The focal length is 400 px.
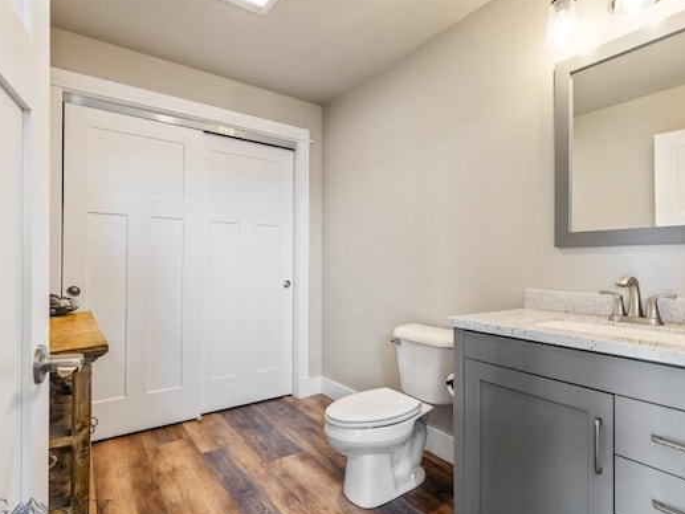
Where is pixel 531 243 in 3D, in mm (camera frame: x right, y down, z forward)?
(839, -62, 1695)

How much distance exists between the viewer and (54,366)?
755 millimetres

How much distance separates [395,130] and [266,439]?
6.68 feet

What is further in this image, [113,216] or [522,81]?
[113,216]

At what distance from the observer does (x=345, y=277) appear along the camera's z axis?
293cm

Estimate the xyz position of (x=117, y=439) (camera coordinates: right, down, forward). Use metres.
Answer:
(-1.33, 1.09, 2.47)

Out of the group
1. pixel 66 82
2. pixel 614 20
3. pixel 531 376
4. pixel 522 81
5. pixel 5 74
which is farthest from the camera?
pixel 66 82

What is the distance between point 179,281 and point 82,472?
1600 mm

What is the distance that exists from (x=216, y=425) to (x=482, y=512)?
1855 mm

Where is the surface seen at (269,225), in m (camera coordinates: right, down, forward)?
(-0.54, -0.23, 3.05)

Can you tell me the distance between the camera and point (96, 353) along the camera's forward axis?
119 centimetres

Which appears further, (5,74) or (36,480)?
(36,480)

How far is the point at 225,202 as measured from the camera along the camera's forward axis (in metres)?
2.88

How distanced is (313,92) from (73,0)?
142 centimetres

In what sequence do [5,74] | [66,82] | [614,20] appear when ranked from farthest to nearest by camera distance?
[66,82]
[614,20]
[5,74]

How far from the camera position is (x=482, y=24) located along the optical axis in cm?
193

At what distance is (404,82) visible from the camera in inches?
94.8

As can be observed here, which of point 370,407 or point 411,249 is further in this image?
point 411,249

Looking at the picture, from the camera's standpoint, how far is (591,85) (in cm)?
152

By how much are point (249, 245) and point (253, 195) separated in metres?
0.37

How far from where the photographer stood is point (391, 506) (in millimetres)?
1713

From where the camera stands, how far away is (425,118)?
88.6 inches

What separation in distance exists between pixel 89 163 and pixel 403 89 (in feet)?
6.21
